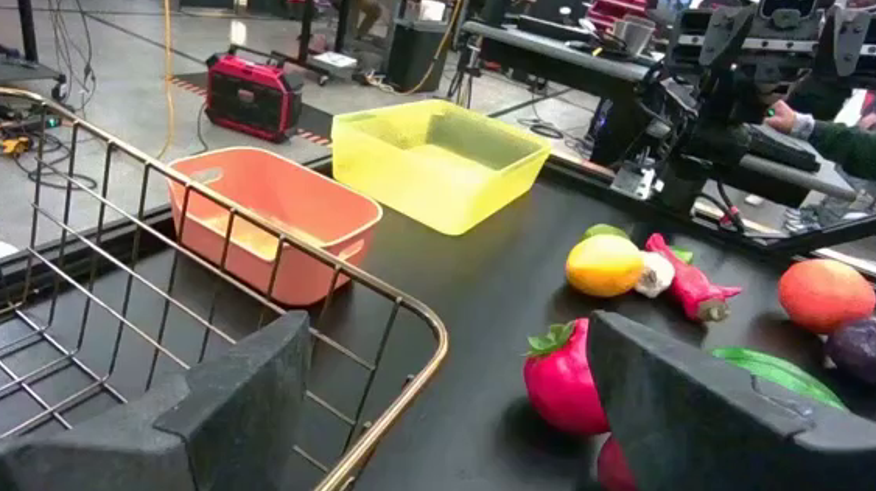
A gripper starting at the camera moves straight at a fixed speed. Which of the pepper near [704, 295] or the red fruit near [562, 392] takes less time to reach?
the red fruit
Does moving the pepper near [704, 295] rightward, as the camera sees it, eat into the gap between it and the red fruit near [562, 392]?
no
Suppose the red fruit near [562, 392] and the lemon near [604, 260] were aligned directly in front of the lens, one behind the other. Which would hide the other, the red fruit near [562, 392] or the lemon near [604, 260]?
the red fruit
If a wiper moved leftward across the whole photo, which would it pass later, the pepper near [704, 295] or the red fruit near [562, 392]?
the red fruit
